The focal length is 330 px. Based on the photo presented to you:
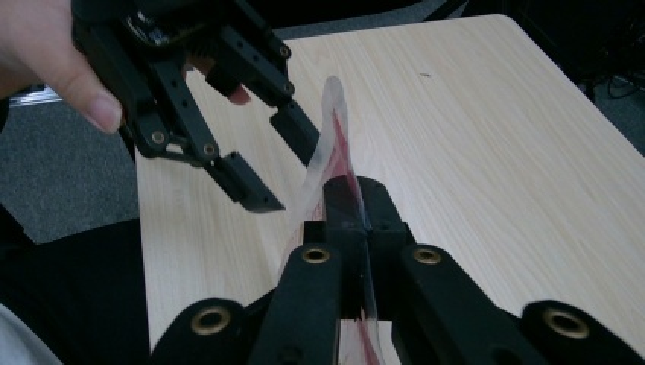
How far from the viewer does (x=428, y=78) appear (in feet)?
1.498

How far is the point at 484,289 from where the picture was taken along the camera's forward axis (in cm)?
31.6

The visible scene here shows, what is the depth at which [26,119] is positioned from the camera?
1.067m

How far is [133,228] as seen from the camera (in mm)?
405

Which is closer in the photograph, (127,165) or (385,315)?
(385,315)

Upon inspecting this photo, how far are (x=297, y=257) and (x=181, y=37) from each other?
0.427 ft

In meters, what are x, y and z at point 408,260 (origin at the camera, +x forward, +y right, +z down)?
(0.070, 0.018, 0.017)

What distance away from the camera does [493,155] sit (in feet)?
1.307

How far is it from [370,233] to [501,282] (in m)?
0.305

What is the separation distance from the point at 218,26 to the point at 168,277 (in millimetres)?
224

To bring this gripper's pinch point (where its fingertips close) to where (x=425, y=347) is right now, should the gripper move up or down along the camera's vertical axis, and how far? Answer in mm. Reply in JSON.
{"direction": "down", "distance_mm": 25}

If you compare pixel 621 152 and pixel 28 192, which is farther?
pixel 28 192

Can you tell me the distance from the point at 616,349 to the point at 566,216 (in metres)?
0.390

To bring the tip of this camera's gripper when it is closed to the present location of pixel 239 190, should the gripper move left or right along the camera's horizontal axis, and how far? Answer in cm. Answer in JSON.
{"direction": "left", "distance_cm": 5.1}

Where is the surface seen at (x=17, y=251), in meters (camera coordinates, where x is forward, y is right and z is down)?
(0.374, -0.347, 0.079)

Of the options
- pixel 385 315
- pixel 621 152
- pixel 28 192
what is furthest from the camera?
pixel 28 192

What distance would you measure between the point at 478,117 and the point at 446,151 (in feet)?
0.258

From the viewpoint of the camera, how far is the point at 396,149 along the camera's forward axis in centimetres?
38.9

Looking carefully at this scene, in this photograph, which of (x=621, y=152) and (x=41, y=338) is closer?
(x=41, y=338)

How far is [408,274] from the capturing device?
0.067 metres

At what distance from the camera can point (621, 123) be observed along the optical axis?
1329 mm

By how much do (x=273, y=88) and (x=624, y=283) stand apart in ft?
1.298

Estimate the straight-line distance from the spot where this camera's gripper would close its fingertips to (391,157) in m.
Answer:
0.282

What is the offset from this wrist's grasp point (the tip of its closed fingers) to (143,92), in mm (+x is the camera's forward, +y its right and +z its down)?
(33, -87, -46)

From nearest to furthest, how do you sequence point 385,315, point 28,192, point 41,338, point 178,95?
1. point 385,315
2. point 178,95
3. point 41,338
4. point 28,192

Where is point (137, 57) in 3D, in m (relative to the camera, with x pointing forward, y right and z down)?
(0.148, -0.083, -0.056)

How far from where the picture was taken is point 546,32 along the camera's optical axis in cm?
131.5
